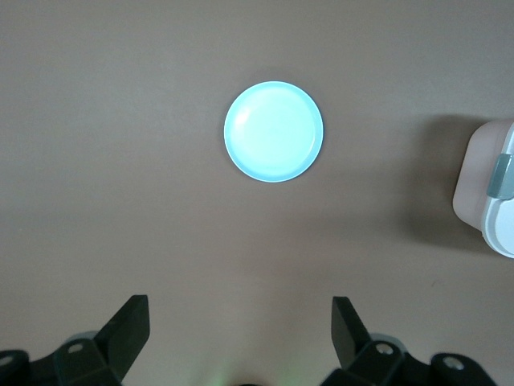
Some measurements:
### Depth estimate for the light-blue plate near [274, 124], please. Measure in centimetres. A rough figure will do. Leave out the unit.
59

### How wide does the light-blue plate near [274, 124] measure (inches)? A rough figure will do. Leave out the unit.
7

